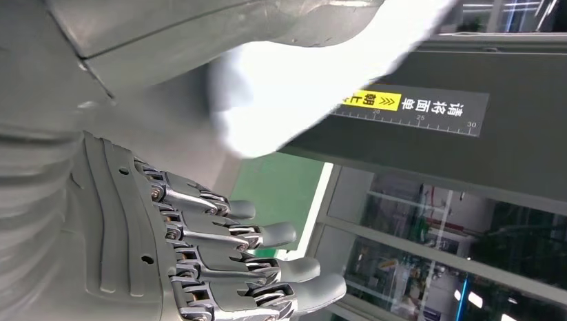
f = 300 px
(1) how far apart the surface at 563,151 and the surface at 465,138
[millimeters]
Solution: approximately 73 mm
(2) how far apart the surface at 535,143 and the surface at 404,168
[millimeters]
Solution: approximately 112 mm
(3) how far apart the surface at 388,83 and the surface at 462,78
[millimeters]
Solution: approximately 74 mm
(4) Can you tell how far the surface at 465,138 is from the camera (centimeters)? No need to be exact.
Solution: approximately 29 cm
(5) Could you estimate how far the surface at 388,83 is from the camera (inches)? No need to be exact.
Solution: approximately 14 in
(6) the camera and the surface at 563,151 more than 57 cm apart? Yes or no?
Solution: no
